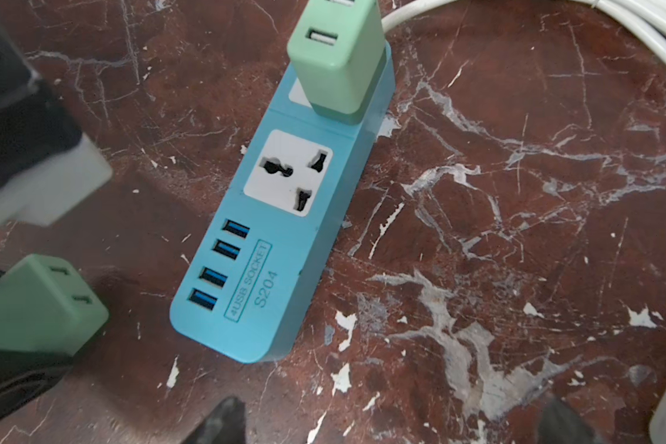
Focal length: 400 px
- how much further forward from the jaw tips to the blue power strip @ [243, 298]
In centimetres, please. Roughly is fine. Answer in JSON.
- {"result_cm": 7}
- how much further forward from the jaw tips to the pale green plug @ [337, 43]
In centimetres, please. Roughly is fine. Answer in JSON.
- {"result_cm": 10}
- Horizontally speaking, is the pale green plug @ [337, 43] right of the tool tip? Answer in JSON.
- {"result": false}
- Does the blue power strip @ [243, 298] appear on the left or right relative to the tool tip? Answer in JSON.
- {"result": "left"}
